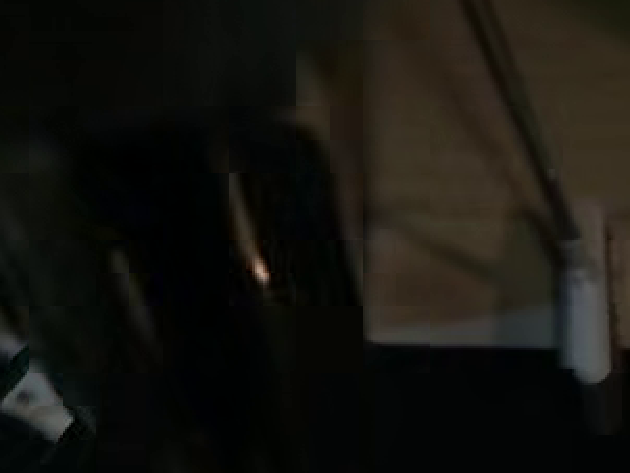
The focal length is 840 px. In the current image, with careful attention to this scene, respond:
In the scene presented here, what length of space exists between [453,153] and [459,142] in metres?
0.017

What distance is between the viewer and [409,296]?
33.30 inches

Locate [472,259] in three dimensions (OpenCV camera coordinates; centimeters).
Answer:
(16.3, 2.5, 86.2)

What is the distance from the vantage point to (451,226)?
88.8 centimetres

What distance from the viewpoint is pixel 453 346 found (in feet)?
2.644

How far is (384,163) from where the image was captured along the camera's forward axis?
949 mm

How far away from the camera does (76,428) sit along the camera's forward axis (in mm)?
86

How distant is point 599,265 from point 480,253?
0.493ft

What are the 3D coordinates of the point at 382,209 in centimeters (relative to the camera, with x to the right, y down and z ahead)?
(7.4, -2.8, 91.1)

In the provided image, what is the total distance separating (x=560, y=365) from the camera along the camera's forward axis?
77.3 cm

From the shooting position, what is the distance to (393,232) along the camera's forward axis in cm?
89.3

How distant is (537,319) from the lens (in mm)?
812

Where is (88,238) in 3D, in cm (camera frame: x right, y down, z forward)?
(-1.6, 0.0, 6.5)

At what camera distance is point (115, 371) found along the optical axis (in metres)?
0.072

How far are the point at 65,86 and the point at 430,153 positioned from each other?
90.9 cm

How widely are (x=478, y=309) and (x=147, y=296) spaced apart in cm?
78.2
